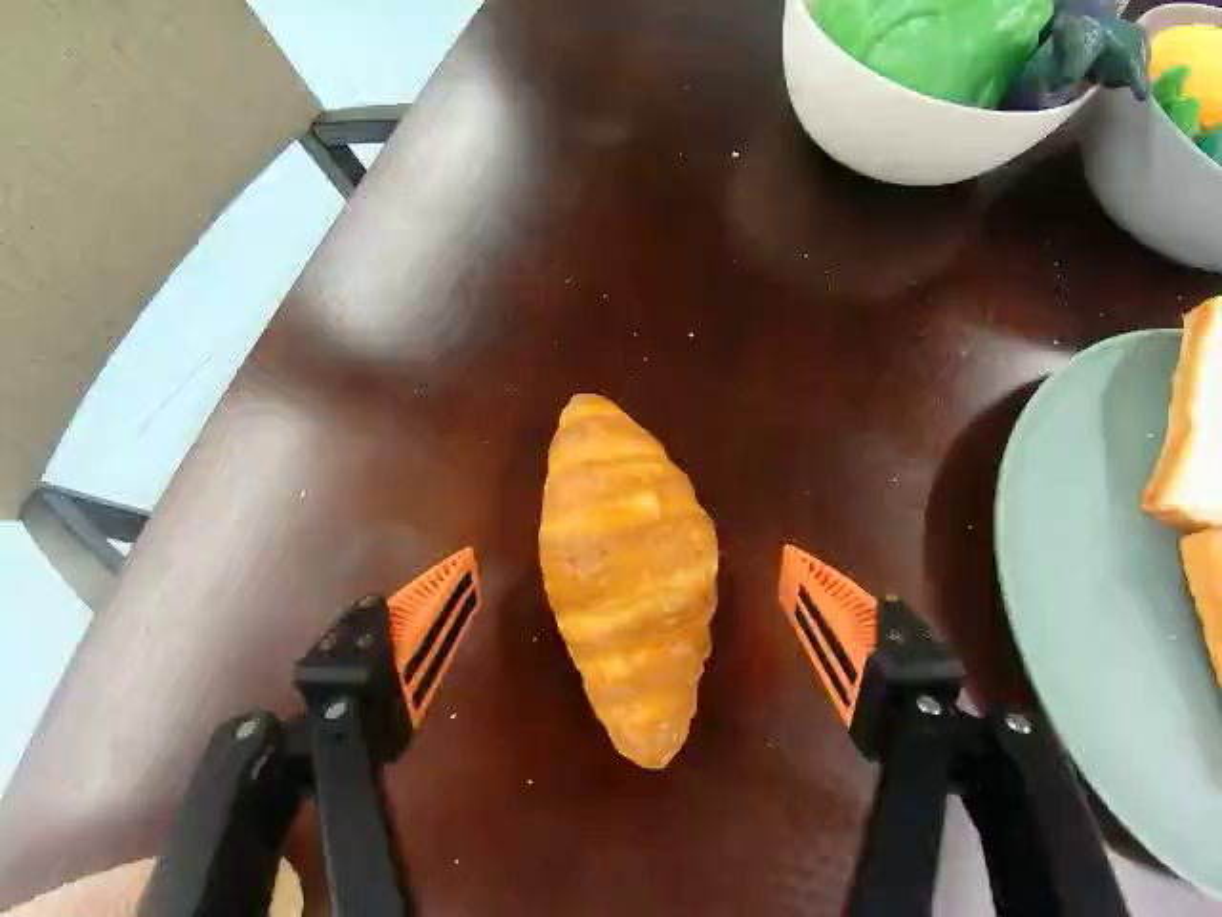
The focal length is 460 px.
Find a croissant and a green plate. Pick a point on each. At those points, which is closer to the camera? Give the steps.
Croissant: at (632, 581), depth ≈ 15.4 cm
Green plate: at (1072, 533), depth ≈ 20.0 cm
Compare the depths: 15.4 < 20.0
Answer: croissant
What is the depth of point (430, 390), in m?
0.22
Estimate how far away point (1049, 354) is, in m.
0.23
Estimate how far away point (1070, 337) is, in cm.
23.9
